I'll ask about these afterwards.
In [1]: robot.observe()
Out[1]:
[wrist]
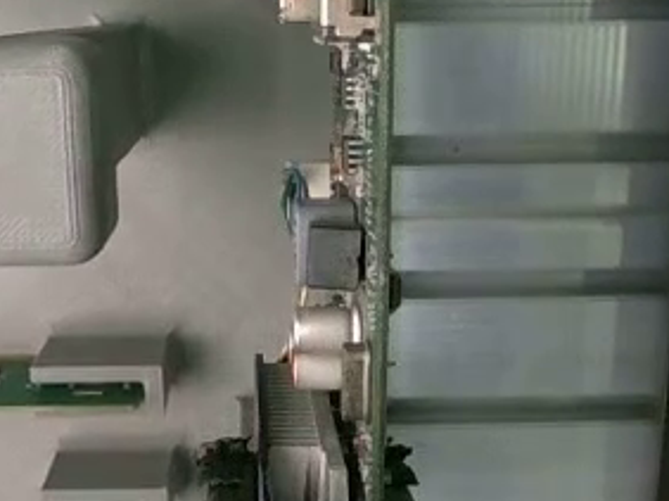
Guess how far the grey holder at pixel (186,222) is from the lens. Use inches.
By my estimate, the grey holder at pixel (186,222) is 10.3 inches from the camera.
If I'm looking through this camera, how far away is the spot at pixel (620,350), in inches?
The spot at pixel (620,350) appears at a camera distance of 11.3 inches.
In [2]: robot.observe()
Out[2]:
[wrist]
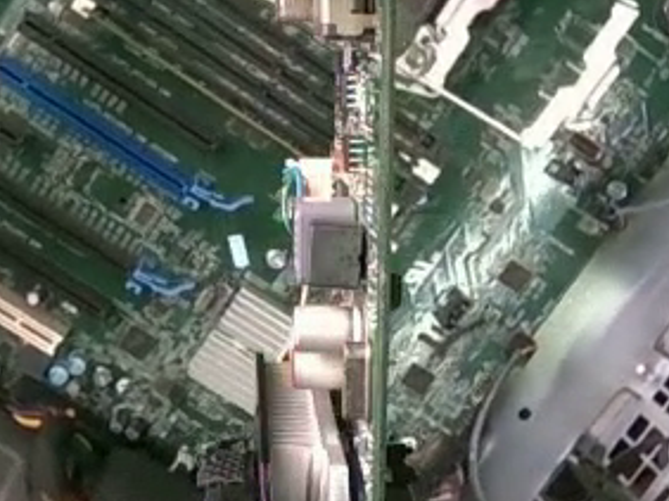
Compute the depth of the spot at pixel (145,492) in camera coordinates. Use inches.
In this image, the depth of the spot at pixel (145,492) is roughly 13.8 inches.
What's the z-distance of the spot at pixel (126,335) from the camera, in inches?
The spot at pixel (126,335) has a depth from the camera of 15.1 inches.
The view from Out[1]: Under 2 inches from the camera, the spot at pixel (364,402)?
no
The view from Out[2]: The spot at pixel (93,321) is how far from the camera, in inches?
The distance between the lens and the spot at pixel (93,321) is 15.0 inches.
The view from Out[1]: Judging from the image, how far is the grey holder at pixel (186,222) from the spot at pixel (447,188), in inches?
Between the grey holder at pixel (186,222) and the spot at pixel (447,188), the distance is 2.9 inches.
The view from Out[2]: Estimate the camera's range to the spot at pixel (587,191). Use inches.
The image puts the spot at pixel (587,191) at a depth of 15.3 inches.
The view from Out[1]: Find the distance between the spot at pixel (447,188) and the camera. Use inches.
The spot at pixel (447,188) has a depth from the camera of 10.6 inches.
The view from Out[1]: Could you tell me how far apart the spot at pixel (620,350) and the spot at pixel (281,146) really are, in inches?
Measured point to point, the spot at pixel (620,350) and the spot at pixel (281,146) are 4.6 inches apart.
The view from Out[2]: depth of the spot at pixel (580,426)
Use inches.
The spot at pixel (580,426) sits 16.8 inches from the camera.
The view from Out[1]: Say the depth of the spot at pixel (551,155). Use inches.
The z-distance from the camera to the spot at pixel (551,155) is 10.6 inches.
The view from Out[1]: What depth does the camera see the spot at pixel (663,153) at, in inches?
The z-distance from the camera to the spot at pixel (663,153) is 10.6 inches.
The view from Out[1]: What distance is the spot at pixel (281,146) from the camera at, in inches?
The distance between the lens and the spot at pixel (281,146) is 10.2 inches.
